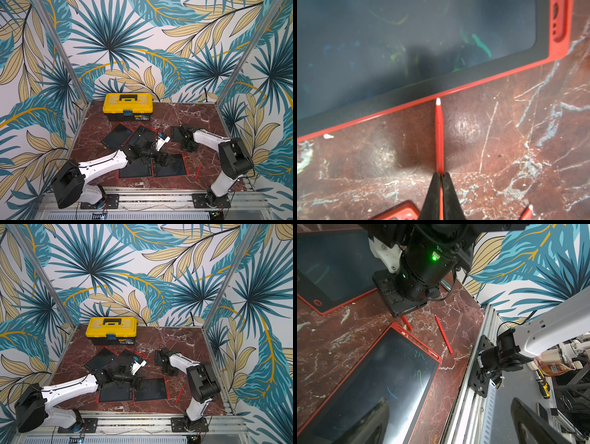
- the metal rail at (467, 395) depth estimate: 33.0 cm
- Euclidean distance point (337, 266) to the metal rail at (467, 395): 40.0 cm
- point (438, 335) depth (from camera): 34.8 cm
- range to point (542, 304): 51.3 cm
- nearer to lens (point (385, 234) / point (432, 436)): point (385, 234)
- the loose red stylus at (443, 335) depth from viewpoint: 35.6 cm
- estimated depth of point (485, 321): 52.4 cm
